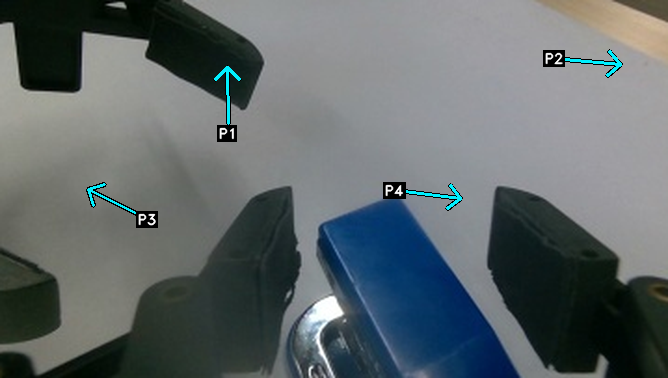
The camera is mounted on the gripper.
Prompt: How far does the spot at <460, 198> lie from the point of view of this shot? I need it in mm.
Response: Depth: 176 mm.

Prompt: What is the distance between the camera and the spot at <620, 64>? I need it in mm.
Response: Its depth is about 238 mm.

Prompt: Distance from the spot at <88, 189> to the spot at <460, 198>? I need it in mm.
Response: Roughly 173 mm.

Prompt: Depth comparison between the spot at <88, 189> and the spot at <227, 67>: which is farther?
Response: The spot at <88, 189>, by depth.

